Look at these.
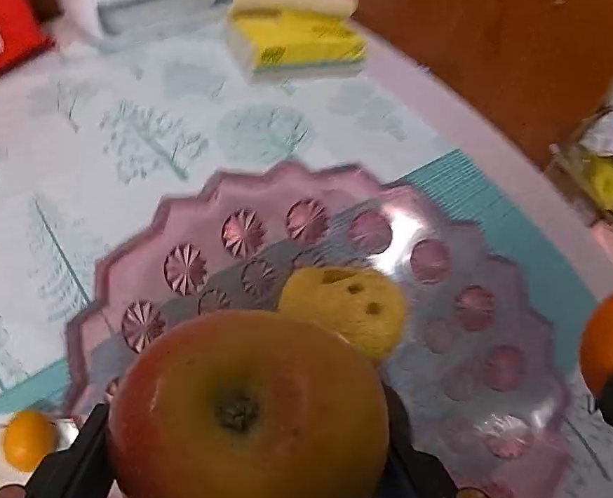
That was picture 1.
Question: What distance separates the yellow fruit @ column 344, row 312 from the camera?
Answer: ~0.209 m.

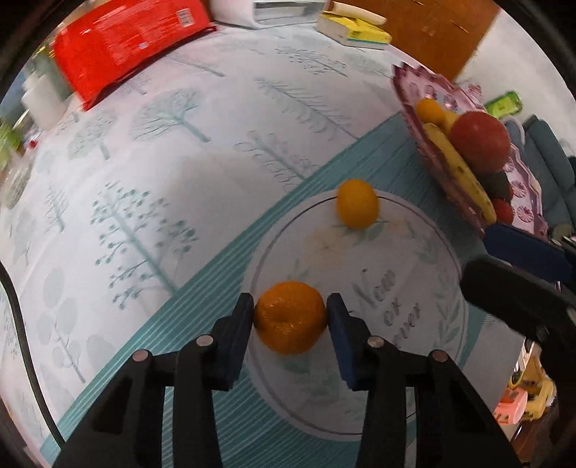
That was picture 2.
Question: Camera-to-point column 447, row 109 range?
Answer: ~0.202 m.

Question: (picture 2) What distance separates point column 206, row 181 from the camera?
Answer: ~0.160 m.

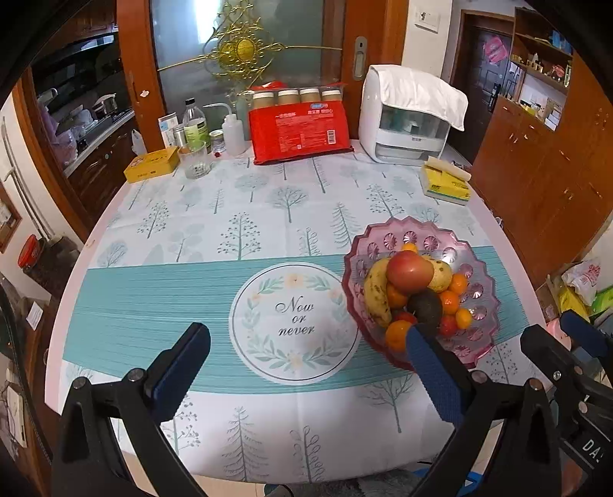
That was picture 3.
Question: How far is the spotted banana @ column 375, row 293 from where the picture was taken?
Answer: ~0.308 m.

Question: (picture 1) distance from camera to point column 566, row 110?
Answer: ~1.415 m.

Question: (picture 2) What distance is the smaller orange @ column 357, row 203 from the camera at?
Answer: ~0.140 m.

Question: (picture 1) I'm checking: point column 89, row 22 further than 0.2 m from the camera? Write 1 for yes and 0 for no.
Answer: 1

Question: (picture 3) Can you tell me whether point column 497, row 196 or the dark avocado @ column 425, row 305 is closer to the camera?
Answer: The dark avocado @ column 425, row 305.

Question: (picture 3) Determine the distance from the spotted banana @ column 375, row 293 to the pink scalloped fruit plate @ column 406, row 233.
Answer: ~0.150 m.

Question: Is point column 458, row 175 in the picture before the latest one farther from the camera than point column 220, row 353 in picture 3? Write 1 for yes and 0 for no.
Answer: 0

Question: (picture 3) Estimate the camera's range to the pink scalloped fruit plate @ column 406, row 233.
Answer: ~0.391 m.

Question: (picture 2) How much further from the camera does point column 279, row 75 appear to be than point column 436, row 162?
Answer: ~0.105 m.

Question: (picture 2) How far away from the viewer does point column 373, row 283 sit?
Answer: ~0.150 m.

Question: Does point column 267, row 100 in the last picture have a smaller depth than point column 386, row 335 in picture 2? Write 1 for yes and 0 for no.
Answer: 0

